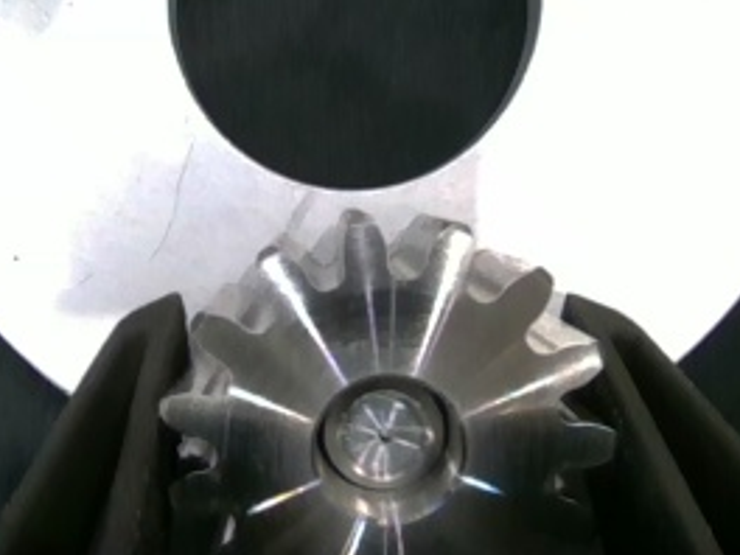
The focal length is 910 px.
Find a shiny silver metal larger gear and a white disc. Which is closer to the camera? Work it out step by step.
Shiny silver metal larger gear: pixel (382, 430), depth ≈ 9.6 cm
White disc: pixel (91, 200), depth ≈ 12.5 cm
Compare the depths: 9.6 < 12.5
Closer to the camera: shiny silver metal larger gear
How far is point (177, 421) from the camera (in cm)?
9.8
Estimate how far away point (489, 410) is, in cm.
9.5
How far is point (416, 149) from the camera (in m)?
0.130
